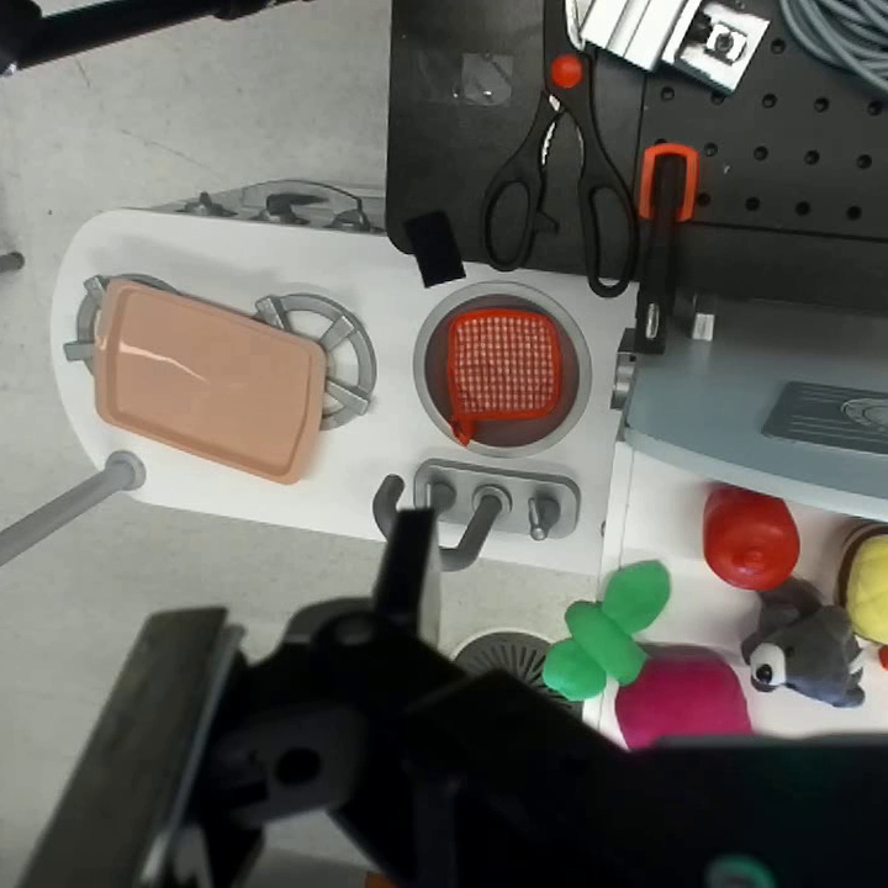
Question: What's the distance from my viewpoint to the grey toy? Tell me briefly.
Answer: Close to 376 millimeters.

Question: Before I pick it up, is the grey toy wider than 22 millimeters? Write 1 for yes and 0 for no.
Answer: 1

